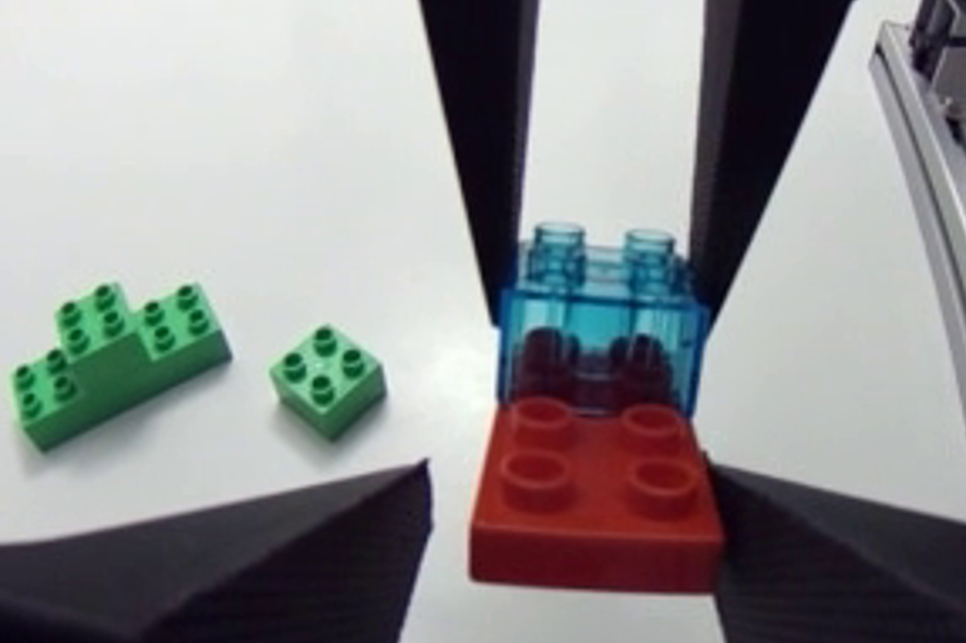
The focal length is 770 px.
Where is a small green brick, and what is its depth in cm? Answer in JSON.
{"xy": [328, 375], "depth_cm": 27.0}
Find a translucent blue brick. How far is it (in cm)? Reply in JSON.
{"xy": [604, 314], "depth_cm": 11.9}
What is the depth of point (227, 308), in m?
0.316
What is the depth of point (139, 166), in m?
0.381
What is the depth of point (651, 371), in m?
0.118
